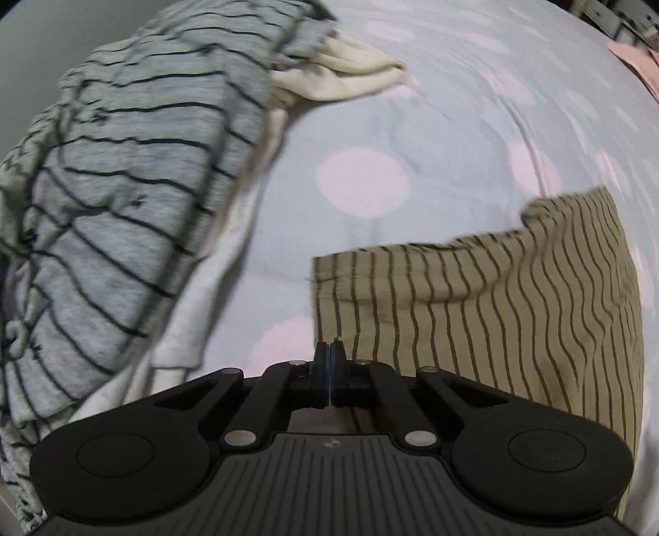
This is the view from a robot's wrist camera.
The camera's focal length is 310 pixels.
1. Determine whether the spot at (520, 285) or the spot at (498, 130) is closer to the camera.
spot at (520, 285)
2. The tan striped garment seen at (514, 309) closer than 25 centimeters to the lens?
Yes.
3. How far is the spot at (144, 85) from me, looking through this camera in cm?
14.5
